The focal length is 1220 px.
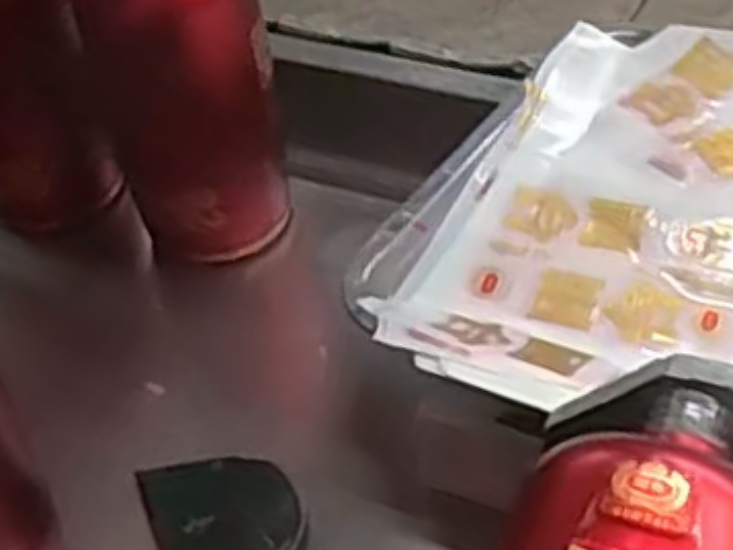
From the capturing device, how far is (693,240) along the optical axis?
0.520 meters

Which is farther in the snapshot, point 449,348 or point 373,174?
point 373,174

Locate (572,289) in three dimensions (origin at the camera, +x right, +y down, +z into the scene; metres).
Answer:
(0.086, 0.006, 0.509)

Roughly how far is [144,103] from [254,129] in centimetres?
5.4

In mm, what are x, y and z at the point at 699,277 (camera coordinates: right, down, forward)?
(139, 1, 507)

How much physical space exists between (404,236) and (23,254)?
27.3cm

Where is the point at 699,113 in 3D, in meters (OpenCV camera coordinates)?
(0.160, -0.078, 0.580)

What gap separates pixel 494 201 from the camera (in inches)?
21.68

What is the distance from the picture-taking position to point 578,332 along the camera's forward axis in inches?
19.27

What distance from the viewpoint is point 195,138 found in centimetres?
58.0

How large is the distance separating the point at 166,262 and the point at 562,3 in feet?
0.932

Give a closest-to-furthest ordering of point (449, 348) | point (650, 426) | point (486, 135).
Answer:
point (650, 426), point (449, 348), point (486, 135)

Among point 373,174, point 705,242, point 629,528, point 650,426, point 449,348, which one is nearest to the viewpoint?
point 629,528

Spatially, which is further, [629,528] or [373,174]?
[373,174]

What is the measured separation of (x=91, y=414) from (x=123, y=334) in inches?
1.66

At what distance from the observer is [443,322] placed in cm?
48.6

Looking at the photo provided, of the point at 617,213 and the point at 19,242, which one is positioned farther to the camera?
the point at 19,242

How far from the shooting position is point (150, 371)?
61.7 centimetres

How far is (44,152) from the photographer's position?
25.71 inches

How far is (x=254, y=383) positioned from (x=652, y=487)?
337mm

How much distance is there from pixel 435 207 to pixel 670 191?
107 mm

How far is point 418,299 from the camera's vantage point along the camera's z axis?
1.661 ft

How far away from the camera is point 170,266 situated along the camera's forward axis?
62.7cm
